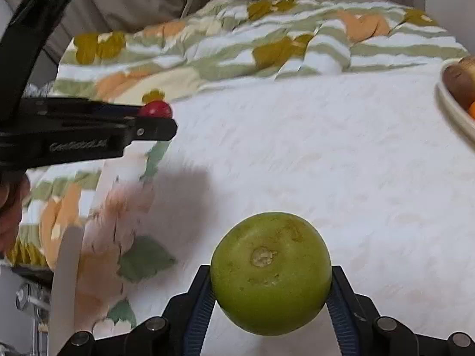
Width of the large green fruit located at (271,273) please. Use centimetres.

Around 4.7 cm

hey which is further back, the large green fruit located at (271,273) or the plate

The plate

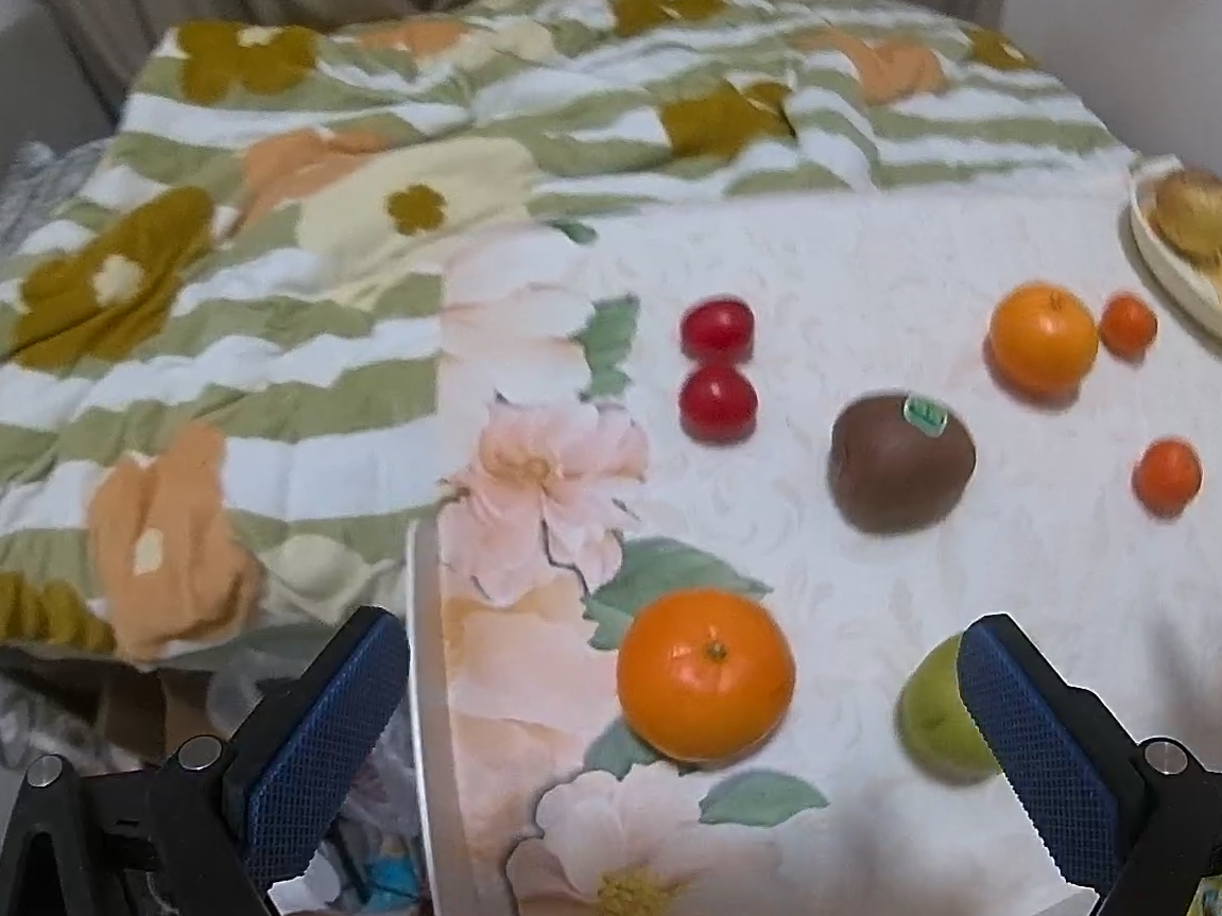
hey which is further back, the green-striped floral blanket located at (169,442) or the brown fruit located at (900,465)

The green-striped floral blanket

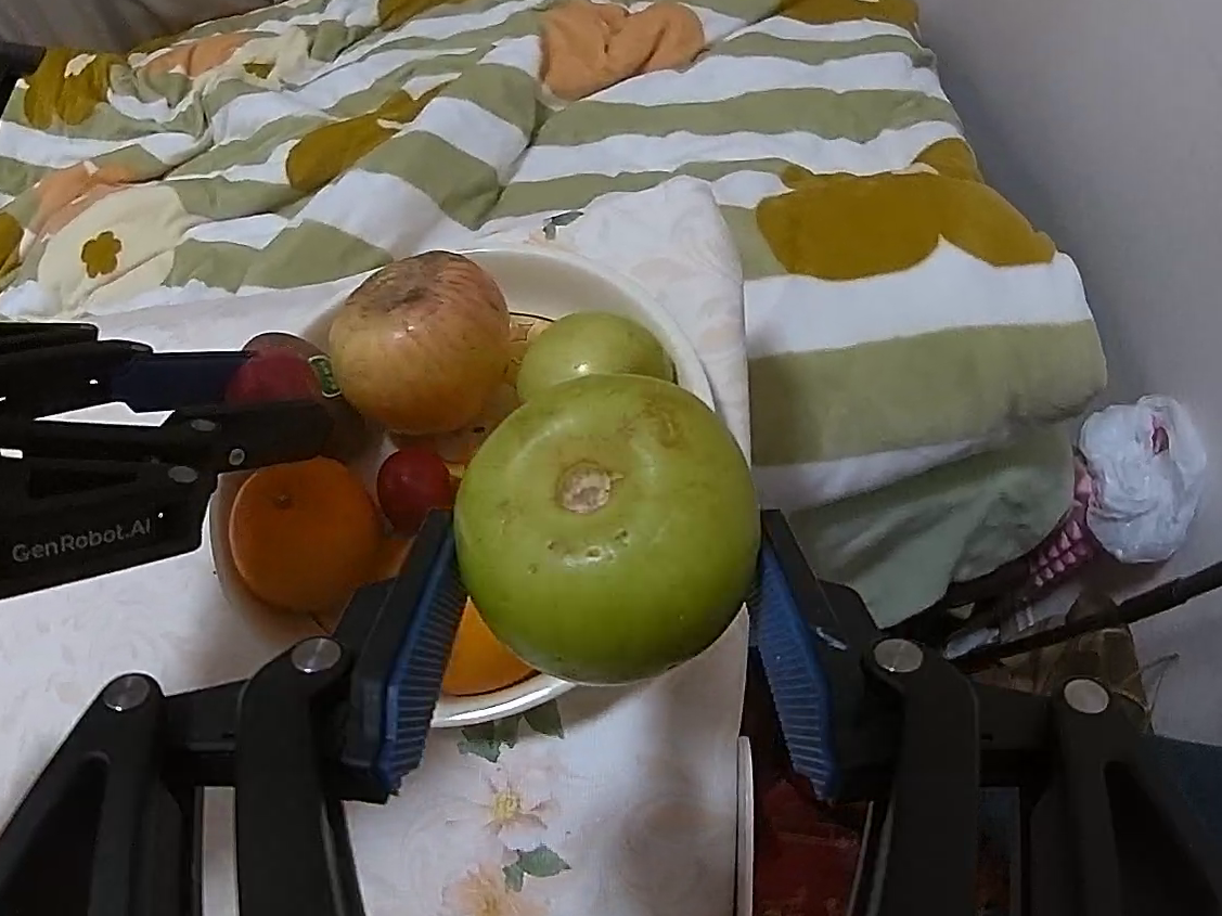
hey which is further back, the white plastic bag or the plate

The white plastic bag

